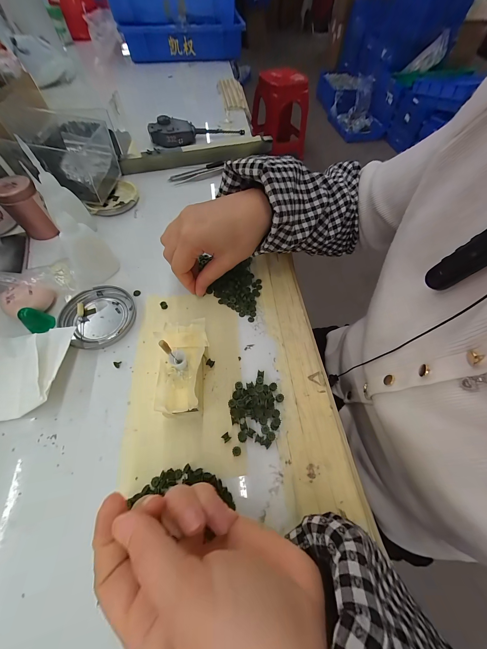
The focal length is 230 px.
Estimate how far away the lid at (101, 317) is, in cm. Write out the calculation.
Opposite edges: (58, 317), (136, 317)
Physical span ≈ 8.8 cm
Apparent span = 136 - 58 = 78 px
Depth = focal length · physical span / apparent span = 230 · 8.8 / 78 = 25.9 cm
